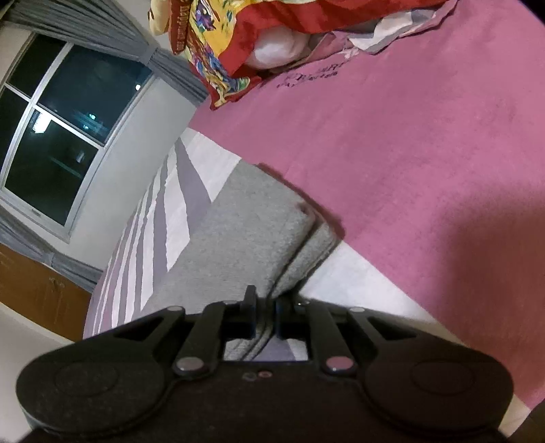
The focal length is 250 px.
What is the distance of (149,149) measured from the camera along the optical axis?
5.337 ft

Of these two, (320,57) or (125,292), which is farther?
(125,292)

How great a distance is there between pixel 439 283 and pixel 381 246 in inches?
1.30

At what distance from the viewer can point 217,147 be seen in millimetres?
394

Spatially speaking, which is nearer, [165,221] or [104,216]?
[165,221]

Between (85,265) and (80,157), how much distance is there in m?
0.864

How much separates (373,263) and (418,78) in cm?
13.6

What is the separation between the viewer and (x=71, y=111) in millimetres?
1287

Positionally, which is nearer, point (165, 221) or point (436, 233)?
point (436, 233)

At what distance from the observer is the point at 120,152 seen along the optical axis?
61.17 inches

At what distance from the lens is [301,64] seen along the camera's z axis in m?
0.316

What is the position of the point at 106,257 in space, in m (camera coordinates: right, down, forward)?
(-1.350, 0.217, 1.753)

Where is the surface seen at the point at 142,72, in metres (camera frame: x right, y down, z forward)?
(-0.935, -1.172, 1.406)

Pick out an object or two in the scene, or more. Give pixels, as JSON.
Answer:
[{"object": "pants", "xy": [245, 224]}]

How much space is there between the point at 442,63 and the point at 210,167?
33.3cm

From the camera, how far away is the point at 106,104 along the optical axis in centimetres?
139.4

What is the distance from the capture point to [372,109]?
0.151 m

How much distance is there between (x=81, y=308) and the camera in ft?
5.692
